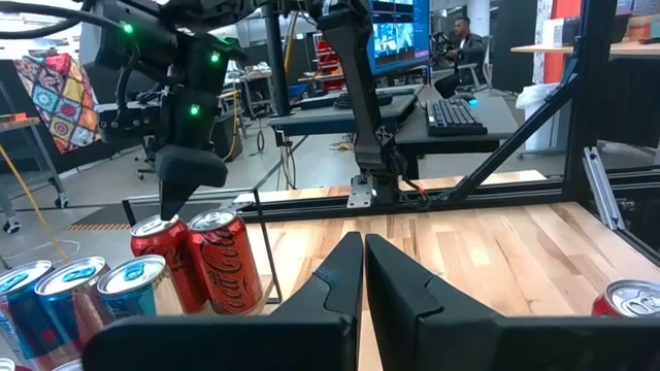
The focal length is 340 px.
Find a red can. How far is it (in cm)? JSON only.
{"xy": [219, 241], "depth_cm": 36.7}
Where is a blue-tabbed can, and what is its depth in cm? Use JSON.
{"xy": [31, 333], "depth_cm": 28.7}
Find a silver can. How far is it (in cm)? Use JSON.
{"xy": [65, 289], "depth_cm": 27.0}
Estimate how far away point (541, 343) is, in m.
0.04
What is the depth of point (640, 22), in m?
2.00
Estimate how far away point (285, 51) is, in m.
1.15
